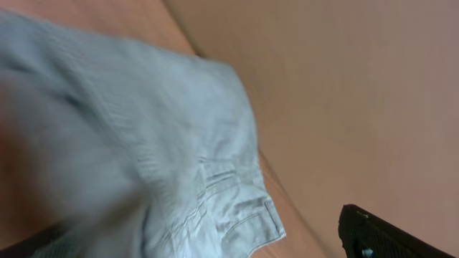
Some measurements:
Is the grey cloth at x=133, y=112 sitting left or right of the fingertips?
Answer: Left.
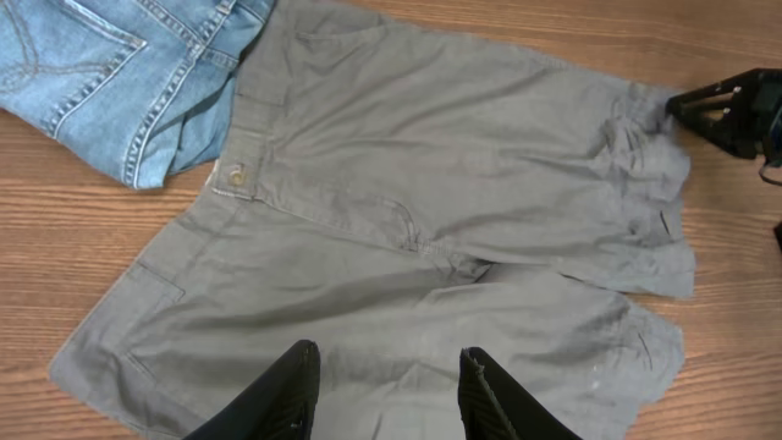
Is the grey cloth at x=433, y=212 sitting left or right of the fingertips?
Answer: Right.
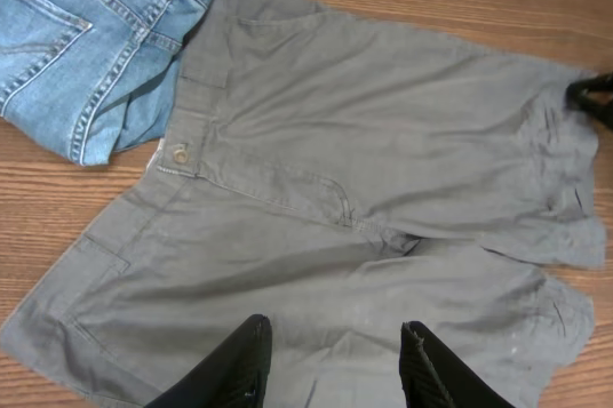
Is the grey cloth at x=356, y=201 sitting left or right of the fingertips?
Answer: Right.
